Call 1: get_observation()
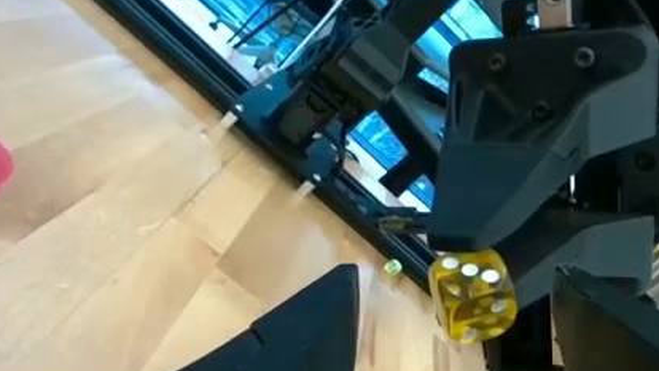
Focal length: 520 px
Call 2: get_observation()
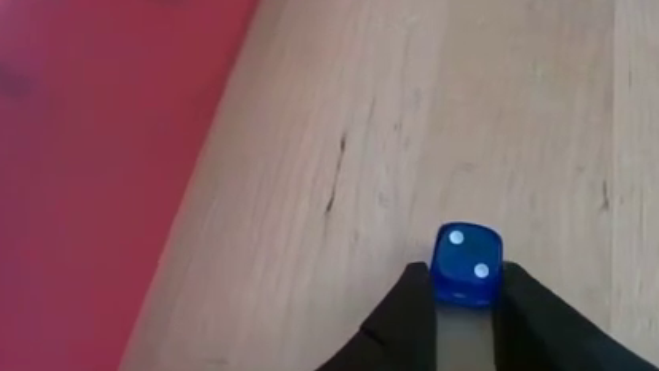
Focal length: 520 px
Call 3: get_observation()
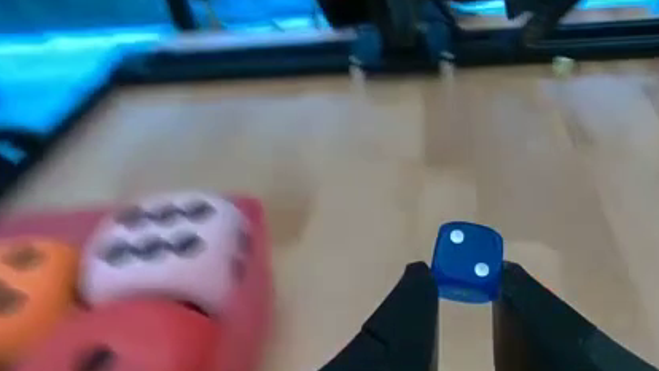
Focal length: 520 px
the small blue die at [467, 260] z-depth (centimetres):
10.1
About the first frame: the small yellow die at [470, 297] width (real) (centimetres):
1.7
